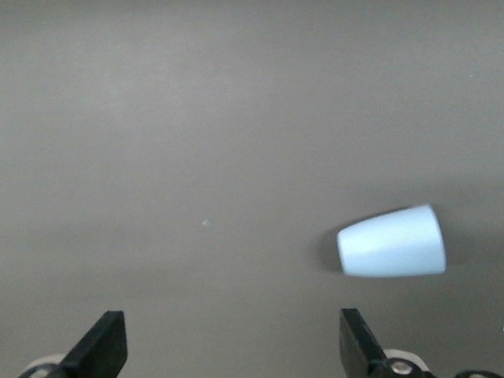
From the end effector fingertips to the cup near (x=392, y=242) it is 29.1 centimetres.
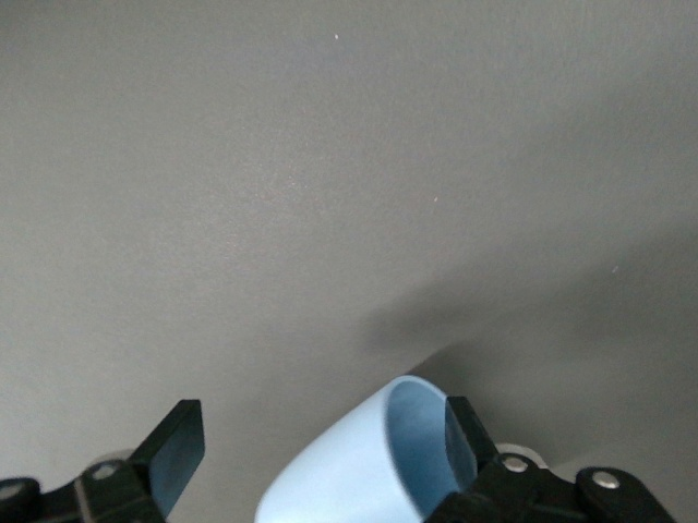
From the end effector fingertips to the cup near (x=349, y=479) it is 2.1 centimetres.
